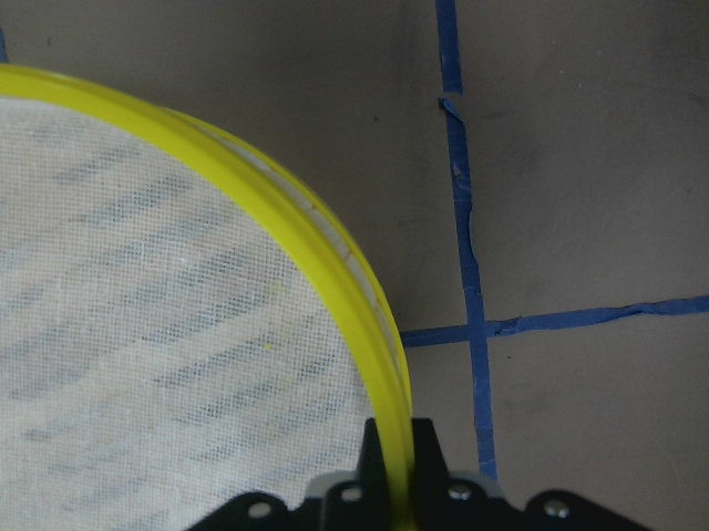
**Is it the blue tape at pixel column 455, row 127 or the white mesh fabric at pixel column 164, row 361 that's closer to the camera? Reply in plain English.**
It looks like the white mesh fabric is nearer.

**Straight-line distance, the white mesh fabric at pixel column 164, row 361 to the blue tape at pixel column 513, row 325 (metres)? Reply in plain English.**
It's about 0.205 m.

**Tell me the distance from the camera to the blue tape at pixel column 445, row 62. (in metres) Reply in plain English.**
I'd say 0.275 m.

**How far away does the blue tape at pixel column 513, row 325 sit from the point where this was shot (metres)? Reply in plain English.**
Roughly 0.300 m from the viewpoint.

